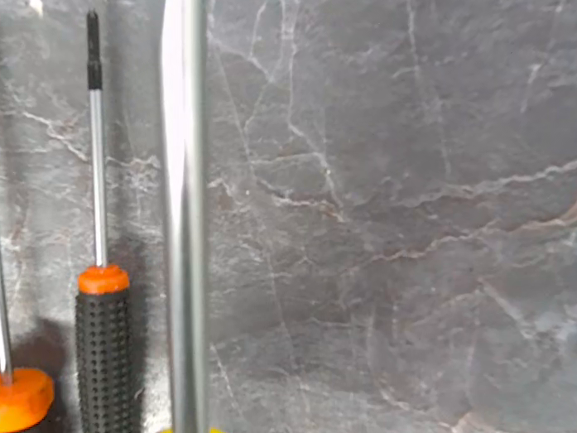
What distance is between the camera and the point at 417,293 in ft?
0.42

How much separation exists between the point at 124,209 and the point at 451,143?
7.1 centimetres

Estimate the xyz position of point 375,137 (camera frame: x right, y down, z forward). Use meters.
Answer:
(0.017, -0.015, 0.123)

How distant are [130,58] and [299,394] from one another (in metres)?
0.08

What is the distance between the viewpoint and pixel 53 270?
122mm

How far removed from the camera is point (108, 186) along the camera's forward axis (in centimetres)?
12.1

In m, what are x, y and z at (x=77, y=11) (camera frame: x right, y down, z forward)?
(-0.045, -0.041, 0.116)

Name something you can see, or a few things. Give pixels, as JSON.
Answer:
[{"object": "screwdriver", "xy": [184, 162]}]

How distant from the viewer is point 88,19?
11.1 centimetres

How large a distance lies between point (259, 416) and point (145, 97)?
7.3 centimetres

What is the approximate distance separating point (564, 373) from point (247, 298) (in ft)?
0.23

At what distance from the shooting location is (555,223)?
12.7 centimetres

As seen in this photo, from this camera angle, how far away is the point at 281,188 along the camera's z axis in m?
0.12

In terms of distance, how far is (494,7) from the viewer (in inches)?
4.77

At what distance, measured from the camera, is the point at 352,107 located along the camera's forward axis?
122mm
